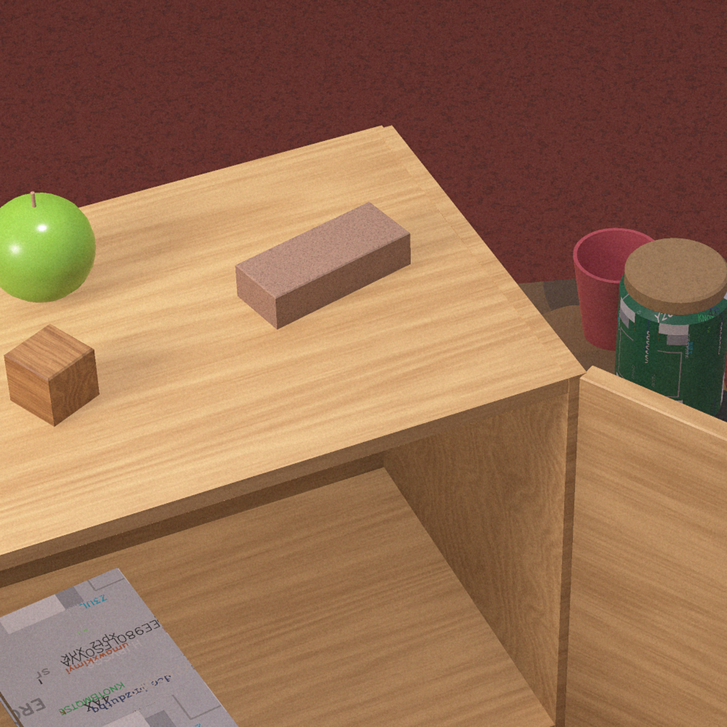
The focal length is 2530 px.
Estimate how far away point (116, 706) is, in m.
1.682
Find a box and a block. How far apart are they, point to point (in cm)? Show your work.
Box: pixel (323, 264), depth ≈ 152.8 cm
Block: pixel (51, 374), depth ≈ 143.8 cm
Difference across the image ≈ 16.6 cm
Depth difference = 152.8 - 143.8 = 9.0 cm
Total distance = sqrt(difference across the image^2 + depth difference^2) = sqrt(16.6^2 + 9.0^2) = 18.9 cm
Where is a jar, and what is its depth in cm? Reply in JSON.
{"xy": [675, 322], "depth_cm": 183.9}
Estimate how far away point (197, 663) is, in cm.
172.8
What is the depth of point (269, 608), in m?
1.766
